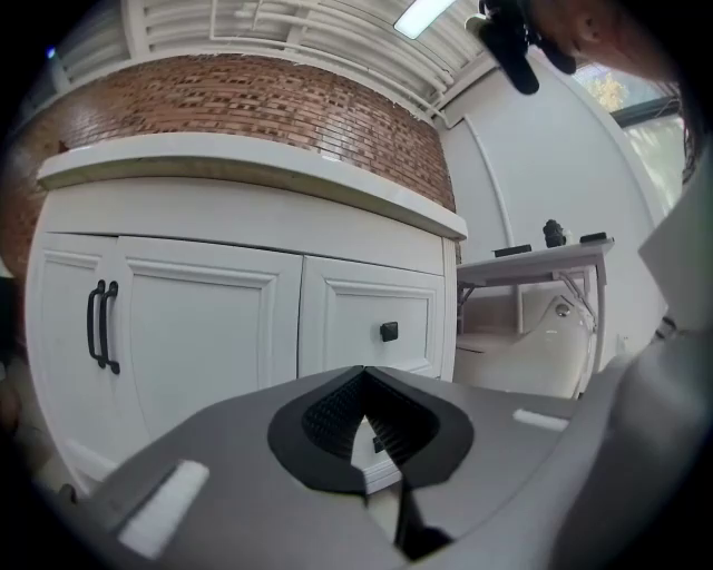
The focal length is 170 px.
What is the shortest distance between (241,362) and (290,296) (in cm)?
10.9

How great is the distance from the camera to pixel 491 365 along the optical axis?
0.511 meters

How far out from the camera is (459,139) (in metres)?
1.180

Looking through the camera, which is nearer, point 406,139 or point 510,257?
point 510,257

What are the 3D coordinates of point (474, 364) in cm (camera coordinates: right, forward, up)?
(46.4, 55.7, -32.5)

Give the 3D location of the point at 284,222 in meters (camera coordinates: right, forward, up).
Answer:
(-0.103, 0.218, 0.087)

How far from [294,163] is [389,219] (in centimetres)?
18.5

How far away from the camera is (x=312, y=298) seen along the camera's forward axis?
22.7cm

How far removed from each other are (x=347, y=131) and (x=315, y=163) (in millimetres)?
1021

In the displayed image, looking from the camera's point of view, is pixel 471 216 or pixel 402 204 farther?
pixel 471 216

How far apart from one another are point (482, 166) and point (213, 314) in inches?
70.17

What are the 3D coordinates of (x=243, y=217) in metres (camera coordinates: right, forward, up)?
(-0.155, 0.194, 0.090)

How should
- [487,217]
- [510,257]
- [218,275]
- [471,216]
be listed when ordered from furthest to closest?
[471,216] → [487,217] → [510,257] → [218,275]

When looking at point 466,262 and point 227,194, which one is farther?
point 466,262

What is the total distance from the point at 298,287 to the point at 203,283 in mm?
125

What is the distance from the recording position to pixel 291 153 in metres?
0.188

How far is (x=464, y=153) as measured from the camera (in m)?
1.153

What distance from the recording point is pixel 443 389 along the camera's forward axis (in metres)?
0.070

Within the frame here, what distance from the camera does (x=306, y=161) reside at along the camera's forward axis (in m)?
0.198

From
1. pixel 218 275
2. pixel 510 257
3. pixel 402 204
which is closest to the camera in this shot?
pixel 218 275

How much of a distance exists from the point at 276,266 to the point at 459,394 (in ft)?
0.741

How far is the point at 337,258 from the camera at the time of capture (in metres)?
0.251

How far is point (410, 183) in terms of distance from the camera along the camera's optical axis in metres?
1.038
